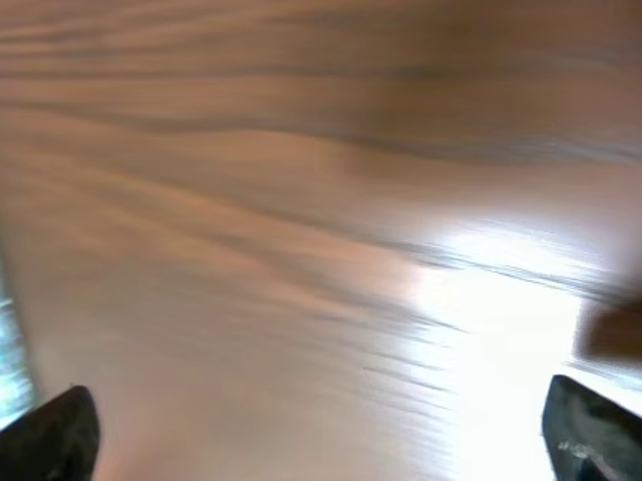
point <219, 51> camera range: 0.128 m.
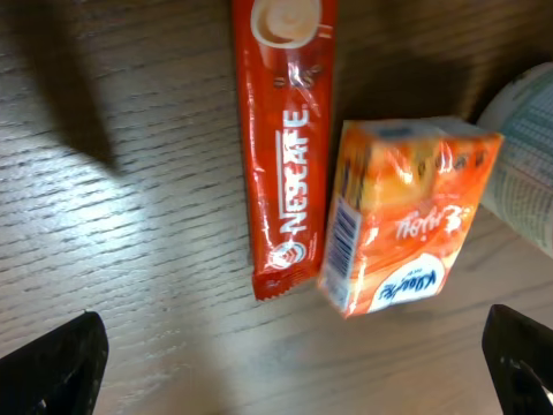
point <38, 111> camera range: 0.102 m.
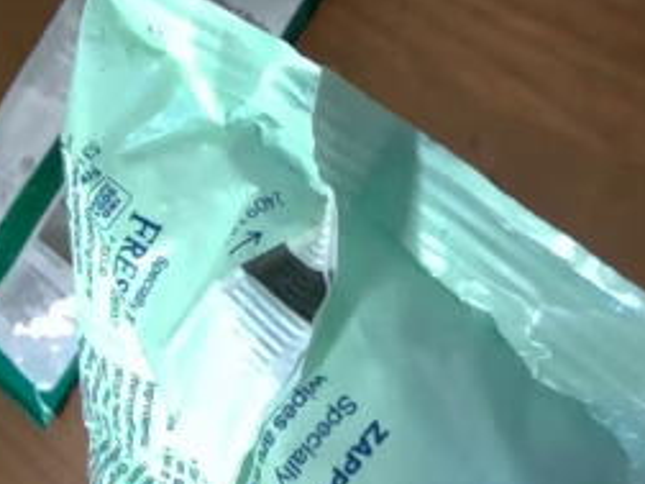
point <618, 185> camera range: 0.357 m.
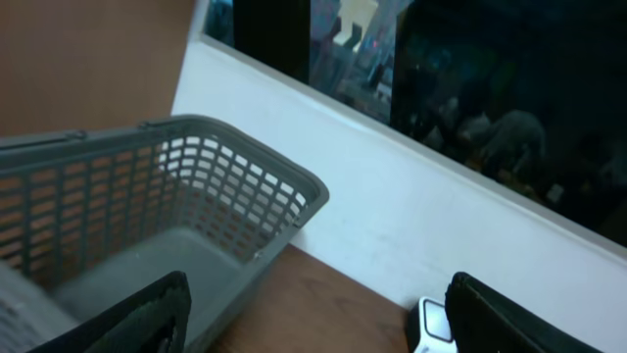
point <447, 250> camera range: 0.730 m.
